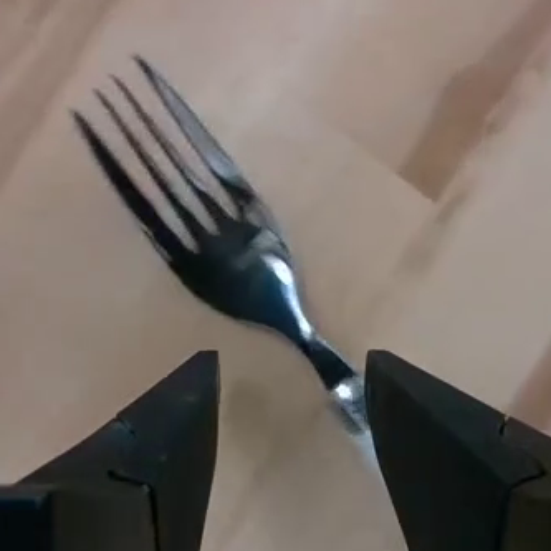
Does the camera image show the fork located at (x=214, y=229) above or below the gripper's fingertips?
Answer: The fork located at (x=214, y=229) appears above the gripper's fingertips in the camera image.
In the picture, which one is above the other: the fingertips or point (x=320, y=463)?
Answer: In the picture, the fingertips are above point (x=320, y=463).
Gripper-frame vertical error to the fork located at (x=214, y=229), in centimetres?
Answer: Go 2.8 cm up.
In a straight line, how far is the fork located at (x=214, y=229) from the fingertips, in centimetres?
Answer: It measures 3.4 cm.
